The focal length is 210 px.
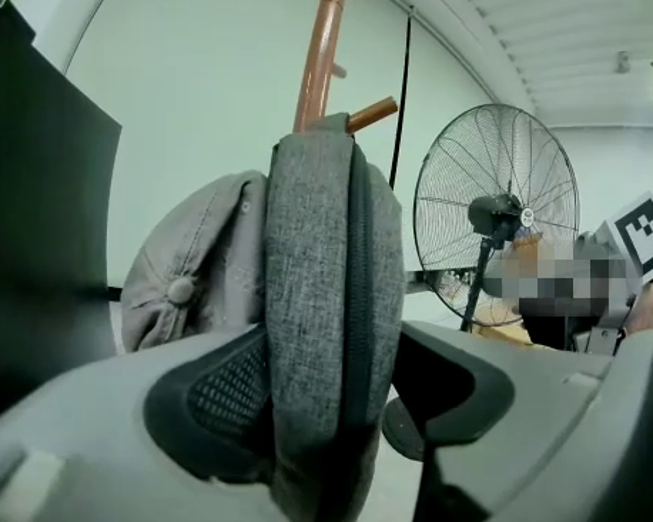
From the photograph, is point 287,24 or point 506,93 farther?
point 506,93

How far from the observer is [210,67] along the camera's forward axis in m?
0.598

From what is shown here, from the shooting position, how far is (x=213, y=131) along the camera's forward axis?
27.57 inches

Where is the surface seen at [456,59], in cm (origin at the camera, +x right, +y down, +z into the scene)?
(122.3, -179.0, 125.0)

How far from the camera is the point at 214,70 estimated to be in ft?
2.003

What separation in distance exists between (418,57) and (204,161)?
1614 mm

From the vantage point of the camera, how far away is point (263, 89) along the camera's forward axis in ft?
2.392

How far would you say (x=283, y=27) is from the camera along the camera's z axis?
0.652 m

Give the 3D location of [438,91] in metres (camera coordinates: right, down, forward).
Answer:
(0.874, -1.261, 1.218)

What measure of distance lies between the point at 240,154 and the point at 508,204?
40.61 inches

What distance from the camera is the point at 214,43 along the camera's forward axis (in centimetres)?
56.1

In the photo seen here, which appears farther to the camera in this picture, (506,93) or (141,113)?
(506,93)

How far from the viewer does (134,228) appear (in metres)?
0.664

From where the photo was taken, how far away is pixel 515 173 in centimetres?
57.6

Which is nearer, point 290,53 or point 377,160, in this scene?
point 290,53

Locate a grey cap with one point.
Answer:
(188, 275)

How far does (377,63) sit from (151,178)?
53.03 inches

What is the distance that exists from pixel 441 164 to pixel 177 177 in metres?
0.946
